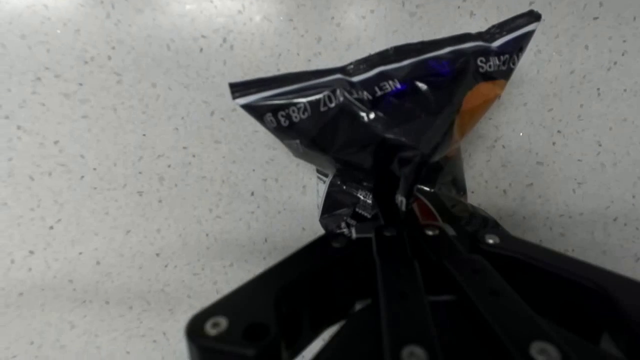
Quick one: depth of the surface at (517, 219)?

219 millimeters

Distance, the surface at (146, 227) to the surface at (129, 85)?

82 millimeters

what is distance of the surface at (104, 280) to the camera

221 millimeters

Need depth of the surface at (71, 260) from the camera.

219 millimeters

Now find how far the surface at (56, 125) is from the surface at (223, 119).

94 millimeters

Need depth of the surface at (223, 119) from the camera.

207 millimeters

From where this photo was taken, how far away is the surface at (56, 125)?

206 millimeters

